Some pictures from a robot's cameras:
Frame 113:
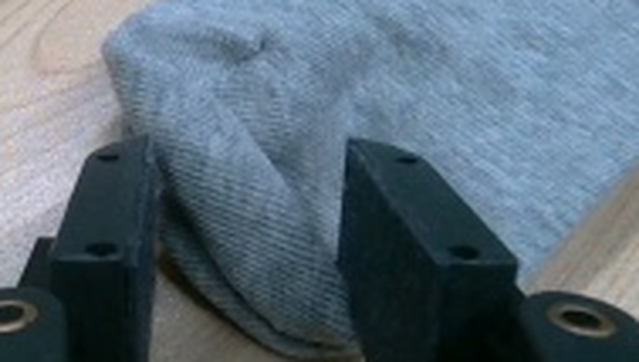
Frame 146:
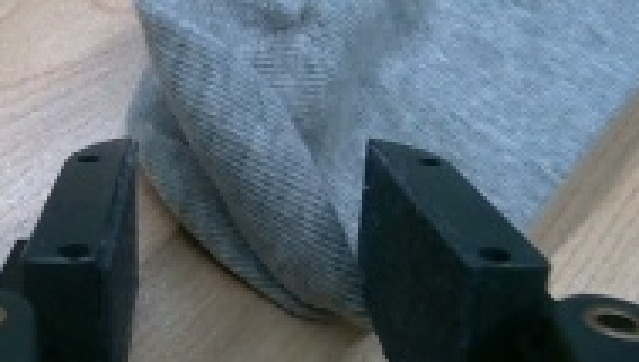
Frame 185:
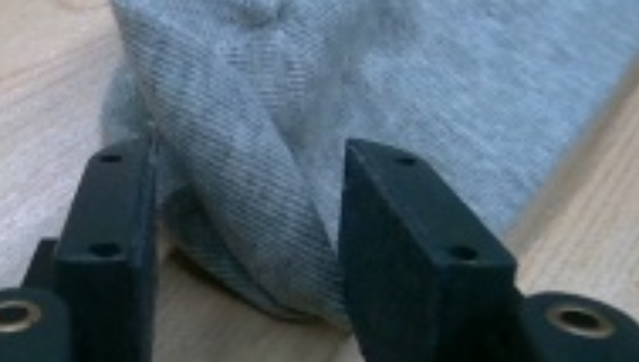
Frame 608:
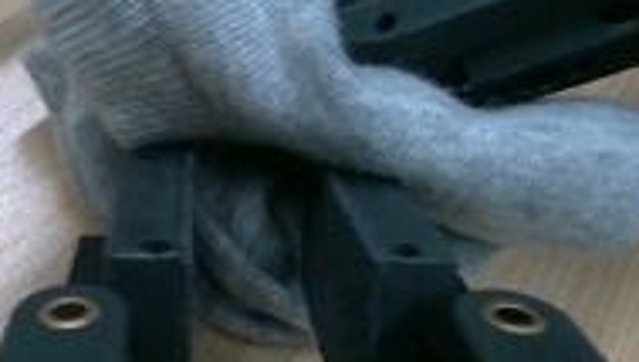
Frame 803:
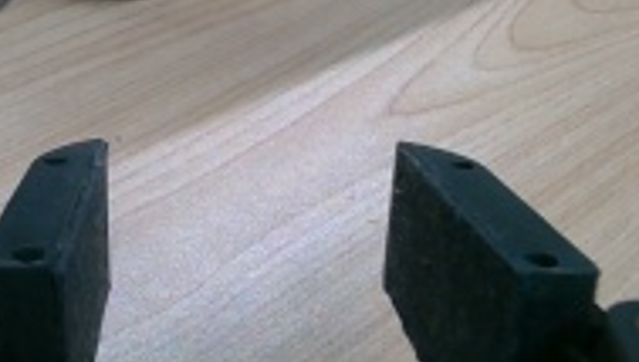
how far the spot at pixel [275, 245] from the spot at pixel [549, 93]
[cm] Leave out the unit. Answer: 8.7
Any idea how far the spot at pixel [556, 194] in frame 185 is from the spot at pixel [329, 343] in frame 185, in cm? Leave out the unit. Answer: 4.8
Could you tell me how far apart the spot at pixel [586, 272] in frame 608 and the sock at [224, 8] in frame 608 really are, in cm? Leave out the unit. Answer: 9.3
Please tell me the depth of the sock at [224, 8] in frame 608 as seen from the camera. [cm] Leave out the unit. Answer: 7.6
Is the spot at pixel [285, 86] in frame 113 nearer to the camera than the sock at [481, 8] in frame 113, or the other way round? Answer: spot at pixel [285, 86] in frame 113
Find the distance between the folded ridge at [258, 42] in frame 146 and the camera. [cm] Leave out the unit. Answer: 9.3
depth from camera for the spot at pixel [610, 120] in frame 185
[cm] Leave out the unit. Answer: 14.9
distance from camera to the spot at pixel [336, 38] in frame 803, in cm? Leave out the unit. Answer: 19.4
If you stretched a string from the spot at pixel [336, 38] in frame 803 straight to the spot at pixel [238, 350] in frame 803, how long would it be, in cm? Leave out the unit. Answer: 9.2
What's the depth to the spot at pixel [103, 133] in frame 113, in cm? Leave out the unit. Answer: 11.9
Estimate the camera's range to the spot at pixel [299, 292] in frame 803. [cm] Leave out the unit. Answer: 14.6
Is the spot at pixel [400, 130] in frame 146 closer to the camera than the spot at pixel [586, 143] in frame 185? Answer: Yes.
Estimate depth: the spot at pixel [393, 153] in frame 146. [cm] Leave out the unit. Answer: 9.1
